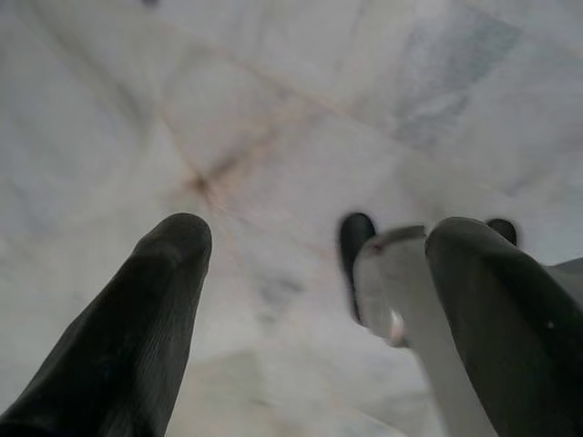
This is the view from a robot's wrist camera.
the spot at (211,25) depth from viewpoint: 629 mm.
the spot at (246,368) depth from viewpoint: 663 mm.
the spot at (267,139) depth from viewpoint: 630 mm.
